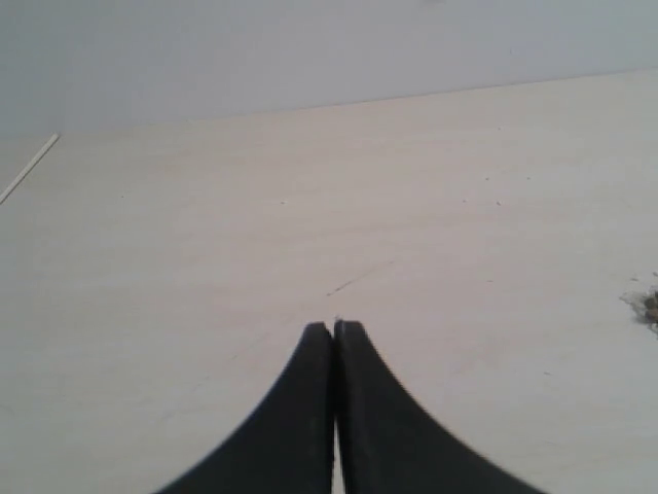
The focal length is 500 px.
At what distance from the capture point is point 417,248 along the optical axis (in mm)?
419

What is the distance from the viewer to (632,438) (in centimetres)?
27.3

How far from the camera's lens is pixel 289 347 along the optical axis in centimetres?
34.9

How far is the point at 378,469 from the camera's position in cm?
6.3

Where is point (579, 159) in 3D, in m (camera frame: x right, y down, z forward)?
(0.247, -0.064, 0.501)

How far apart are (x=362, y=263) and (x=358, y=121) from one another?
0.270m

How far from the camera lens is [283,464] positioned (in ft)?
0.212

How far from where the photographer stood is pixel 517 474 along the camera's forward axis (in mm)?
264

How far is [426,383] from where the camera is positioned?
31.4 centimetres

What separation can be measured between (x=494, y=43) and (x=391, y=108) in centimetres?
14.5

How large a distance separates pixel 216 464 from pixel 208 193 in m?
0.480

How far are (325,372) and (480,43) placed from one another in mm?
620

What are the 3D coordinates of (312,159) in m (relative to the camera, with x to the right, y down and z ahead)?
(-0.017, -0.073, 0.563)

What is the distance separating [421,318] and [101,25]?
52.1 centimetres

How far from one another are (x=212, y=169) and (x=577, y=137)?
0.394 meters

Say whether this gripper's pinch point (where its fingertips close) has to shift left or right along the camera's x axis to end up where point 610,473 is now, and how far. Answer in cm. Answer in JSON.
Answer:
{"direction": "right", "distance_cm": 14.2}

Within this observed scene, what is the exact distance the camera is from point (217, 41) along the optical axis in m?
0.625

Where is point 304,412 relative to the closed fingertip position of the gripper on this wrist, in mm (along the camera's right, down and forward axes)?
(-5, -3, -41)

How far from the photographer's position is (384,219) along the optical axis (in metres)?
0.456

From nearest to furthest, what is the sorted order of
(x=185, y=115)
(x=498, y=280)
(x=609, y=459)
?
1. (x=609, y=459)
2. (x=498, y=280)
3. (x=185, y=115)

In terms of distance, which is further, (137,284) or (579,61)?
(579,61)

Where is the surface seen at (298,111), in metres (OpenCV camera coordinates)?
(-0.038, -0.150, 0.676)

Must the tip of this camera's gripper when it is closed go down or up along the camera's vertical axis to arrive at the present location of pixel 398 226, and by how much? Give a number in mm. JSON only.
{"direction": "up", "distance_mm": 29}

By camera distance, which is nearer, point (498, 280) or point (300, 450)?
point (300, 450)

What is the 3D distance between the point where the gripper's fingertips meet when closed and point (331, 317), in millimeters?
249

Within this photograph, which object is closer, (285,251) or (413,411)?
(413,411)

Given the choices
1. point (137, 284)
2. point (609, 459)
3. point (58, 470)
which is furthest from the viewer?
point (137, 284)
